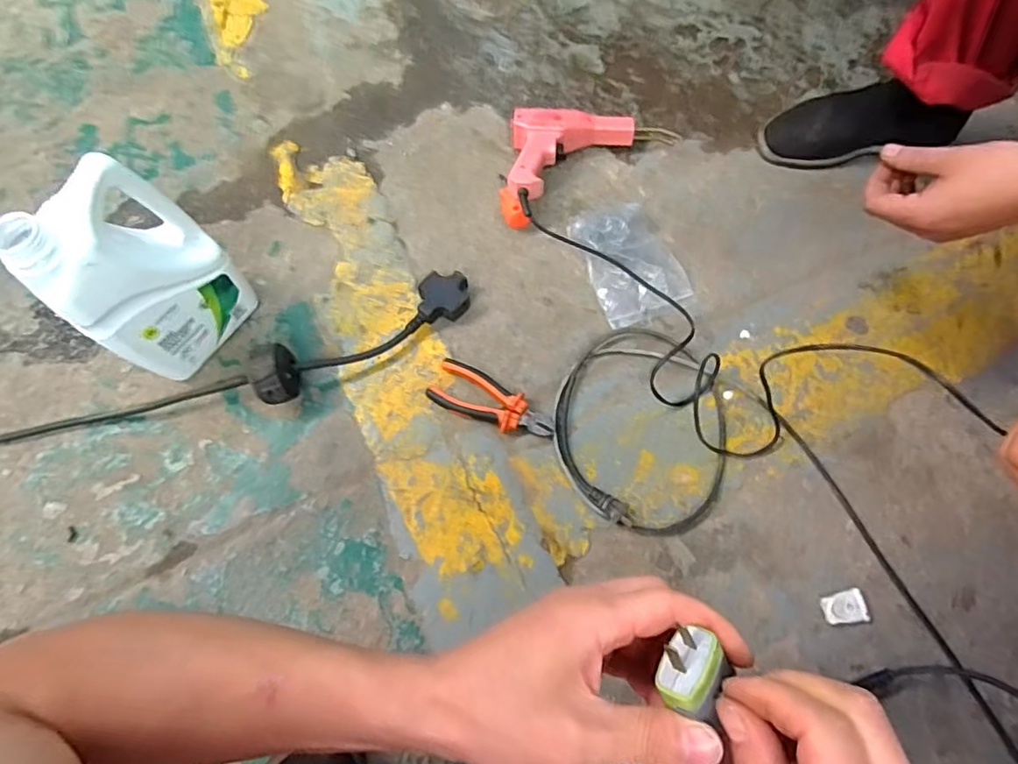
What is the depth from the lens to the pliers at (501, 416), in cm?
65.7
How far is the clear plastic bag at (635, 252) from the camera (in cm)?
71.3
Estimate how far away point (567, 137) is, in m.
0.724
